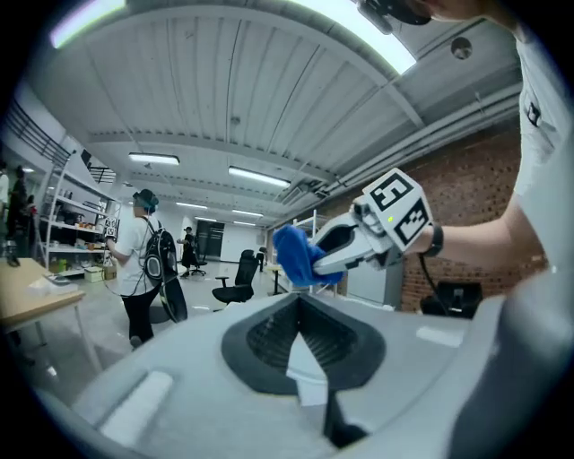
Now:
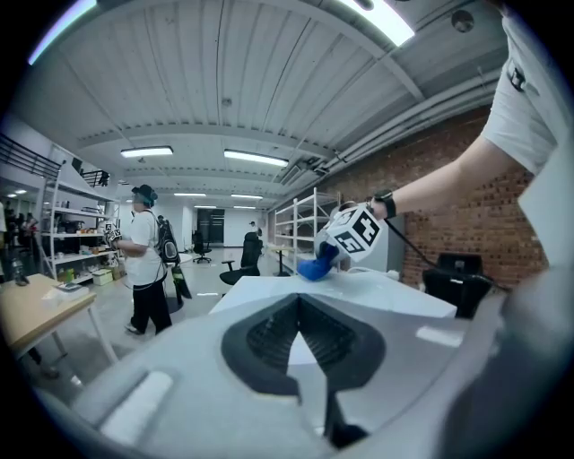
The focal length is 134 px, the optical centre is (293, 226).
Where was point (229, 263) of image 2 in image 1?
[223, 279]
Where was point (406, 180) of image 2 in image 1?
hidden
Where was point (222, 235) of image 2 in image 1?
[220, 249]
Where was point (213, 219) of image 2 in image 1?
[213, 232]
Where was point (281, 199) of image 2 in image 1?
[281, 218]
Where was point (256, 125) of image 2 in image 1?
[262, 146]
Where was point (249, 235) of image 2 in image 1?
[246, 252]
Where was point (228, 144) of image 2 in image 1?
[233, 161]
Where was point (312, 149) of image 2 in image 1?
[314, 172]
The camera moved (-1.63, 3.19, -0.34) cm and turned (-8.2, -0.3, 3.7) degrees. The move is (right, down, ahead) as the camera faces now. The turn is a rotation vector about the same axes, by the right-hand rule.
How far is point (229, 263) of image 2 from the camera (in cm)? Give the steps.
Match in image 1: (223, 279)
Lens distortion: too large to triangulate
Estimated depth ≈ 208.0 cm
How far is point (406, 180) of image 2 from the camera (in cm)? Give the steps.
Match in image 1: hidden, so can't triangulate
Estimated depth ≈ 142.7 cm
